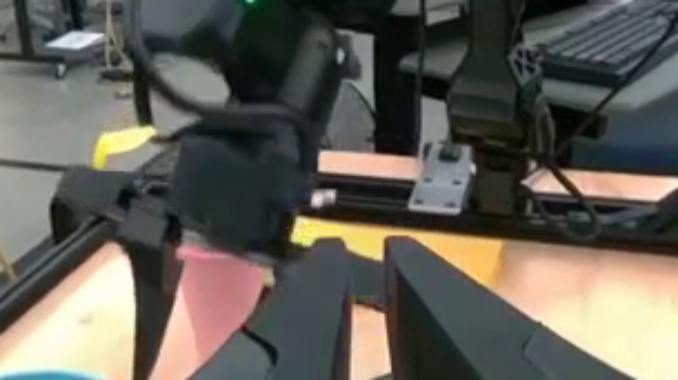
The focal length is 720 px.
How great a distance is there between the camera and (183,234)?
35.6 centimetres

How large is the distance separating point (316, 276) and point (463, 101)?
58.9 centimetres

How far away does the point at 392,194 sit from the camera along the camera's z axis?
0.755 m

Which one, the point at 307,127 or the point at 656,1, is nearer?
the point at 307,127

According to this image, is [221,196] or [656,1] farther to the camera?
[656,1]

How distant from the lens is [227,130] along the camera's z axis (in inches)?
12.54

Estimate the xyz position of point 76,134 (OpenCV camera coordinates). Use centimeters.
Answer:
(-128.1, -27.1, 341.8)

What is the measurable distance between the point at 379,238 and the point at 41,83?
4045mm

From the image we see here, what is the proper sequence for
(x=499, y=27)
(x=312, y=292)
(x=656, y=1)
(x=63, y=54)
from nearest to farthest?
1. (x=312, y=292)
2. (x=499, y=27)
3. (x=656, y=1)
4. (x=63, y=54)

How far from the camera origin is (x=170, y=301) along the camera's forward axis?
1.184 feet

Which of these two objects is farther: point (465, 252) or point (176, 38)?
point (465, 252)

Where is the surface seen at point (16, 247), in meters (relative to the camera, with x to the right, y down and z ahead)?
(-1.129, 0.202, 2.463)

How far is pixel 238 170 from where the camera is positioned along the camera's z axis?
0.305 m

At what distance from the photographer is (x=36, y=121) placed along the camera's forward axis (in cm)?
363.5

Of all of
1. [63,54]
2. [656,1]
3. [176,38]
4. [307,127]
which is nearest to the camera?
[176,38]

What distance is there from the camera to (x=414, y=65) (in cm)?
106.0

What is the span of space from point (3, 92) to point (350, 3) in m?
4.263

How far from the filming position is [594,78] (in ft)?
2.957

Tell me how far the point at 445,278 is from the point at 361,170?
29.18 inches

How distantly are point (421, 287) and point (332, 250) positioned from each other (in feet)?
0.061

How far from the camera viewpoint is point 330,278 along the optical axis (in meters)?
0.091

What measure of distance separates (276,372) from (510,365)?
0.022 meters

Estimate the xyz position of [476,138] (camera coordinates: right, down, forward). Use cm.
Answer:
(13.0, -5.0, 69.5)
